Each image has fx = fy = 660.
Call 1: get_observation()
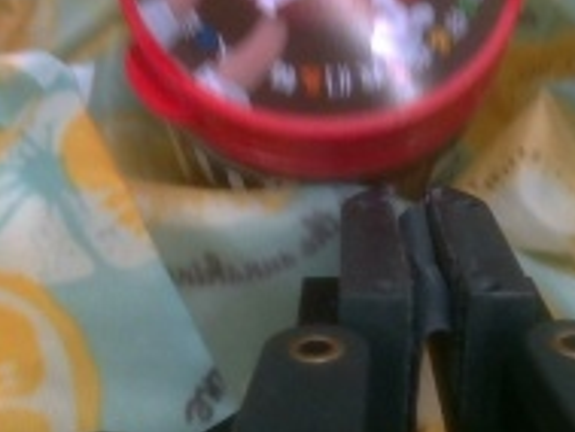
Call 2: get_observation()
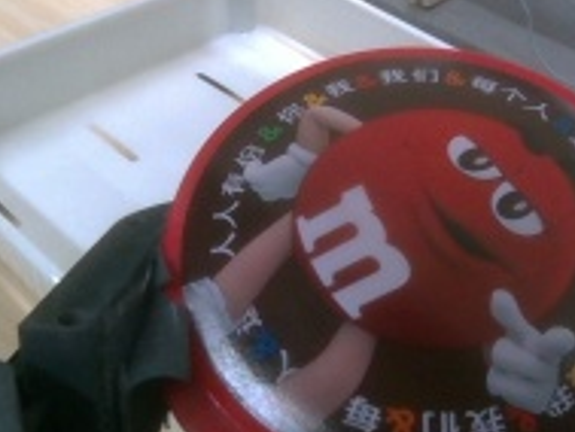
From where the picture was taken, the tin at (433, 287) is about 0.078 metres away.
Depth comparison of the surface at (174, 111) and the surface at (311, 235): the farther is the surface at (174, 111).
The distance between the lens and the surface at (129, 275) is 0.078 metres.
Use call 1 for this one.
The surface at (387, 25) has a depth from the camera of 0.097 metres.
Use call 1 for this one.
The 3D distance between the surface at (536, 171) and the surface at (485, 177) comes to 0.009 metres.
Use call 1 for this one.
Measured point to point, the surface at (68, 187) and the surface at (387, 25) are 0.054 metres apart.
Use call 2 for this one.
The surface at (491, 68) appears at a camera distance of 0.097 metres.
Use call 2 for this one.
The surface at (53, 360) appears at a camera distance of 0.069 metres.
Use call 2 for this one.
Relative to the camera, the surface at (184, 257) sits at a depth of 0.084 metres.
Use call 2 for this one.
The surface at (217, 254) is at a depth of 0.084 metres.
